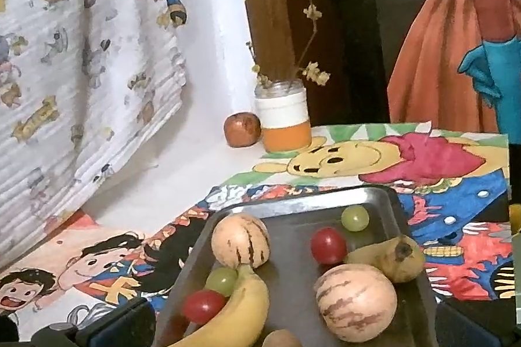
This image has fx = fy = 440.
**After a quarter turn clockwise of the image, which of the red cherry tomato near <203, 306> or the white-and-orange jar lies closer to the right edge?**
the white-and-orange jar

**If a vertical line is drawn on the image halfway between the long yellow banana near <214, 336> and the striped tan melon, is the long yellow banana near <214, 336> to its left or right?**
left

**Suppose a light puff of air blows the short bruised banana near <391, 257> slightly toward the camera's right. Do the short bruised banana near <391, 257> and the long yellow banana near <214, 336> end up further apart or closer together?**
further apart

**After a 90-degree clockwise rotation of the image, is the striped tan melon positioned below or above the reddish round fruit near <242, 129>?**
below

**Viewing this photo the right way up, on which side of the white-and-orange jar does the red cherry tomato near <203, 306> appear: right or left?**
left

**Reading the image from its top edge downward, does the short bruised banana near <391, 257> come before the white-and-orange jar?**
no

